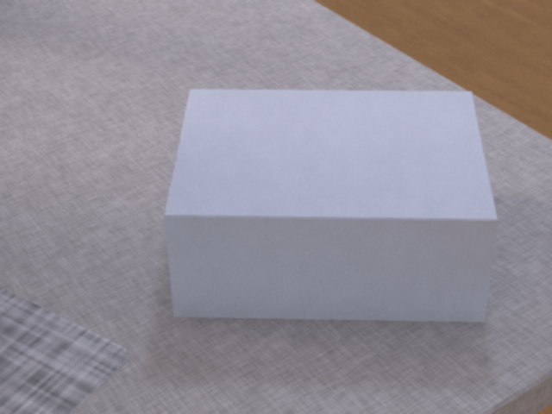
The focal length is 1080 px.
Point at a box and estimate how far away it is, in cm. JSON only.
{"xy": [330, 207], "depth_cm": 59.3}
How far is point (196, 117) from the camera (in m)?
0.669
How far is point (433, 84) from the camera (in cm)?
84.6
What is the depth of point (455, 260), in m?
0.600
